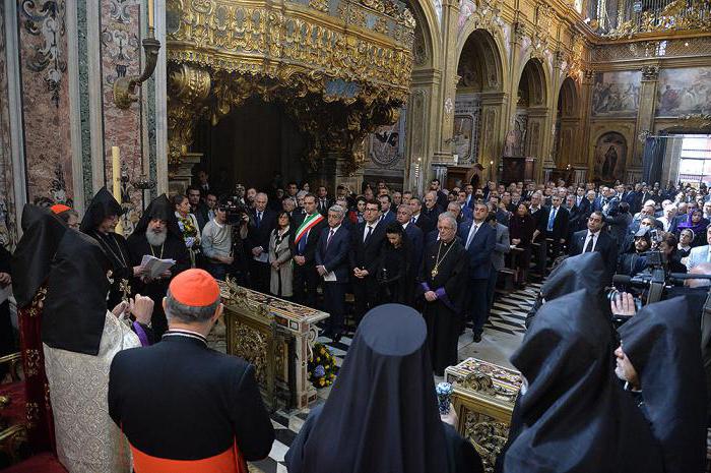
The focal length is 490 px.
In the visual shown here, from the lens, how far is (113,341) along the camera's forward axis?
8.18ft

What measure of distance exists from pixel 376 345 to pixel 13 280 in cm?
232

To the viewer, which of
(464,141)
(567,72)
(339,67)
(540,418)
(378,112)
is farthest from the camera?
(567,72)

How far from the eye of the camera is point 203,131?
1167cm

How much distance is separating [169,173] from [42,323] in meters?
5.40

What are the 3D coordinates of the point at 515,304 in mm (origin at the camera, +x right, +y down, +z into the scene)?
(2854, 1214, 8742)

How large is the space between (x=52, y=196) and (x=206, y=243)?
201 centimetres

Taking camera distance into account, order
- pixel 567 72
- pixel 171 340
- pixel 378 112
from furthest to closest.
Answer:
pixel 567 72 > pixel 378 112 > pixel 171 340

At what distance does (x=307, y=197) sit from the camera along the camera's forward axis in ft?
22.6

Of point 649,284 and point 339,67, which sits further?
point 339,67

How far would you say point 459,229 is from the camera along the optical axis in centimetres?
706

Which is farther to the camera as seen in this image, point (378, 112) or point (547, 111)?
point (547, 111)

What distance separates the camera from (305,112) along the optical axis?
35.0 ft

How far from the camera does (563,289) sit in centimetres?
310

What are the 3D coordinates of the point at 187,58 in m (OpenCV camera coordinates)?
(-2.20, -2.32, 6.40)

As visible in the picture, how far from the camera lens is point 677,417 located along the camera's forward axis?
1689 mm

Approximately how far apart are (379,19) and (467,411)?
782 centimetres

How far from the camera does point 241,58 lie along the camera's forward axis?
6820 millimetres

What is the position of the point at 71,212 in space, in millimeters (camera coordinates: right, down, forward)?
(-2419, -208, 4176)

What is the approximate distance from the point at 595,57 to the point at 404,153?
58.2ft

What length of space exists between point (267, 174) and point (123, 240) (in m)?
8.08

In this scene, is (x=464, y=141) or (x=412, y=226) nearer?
(x=412, y=226)

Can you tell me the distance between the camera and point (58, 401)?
2.64m
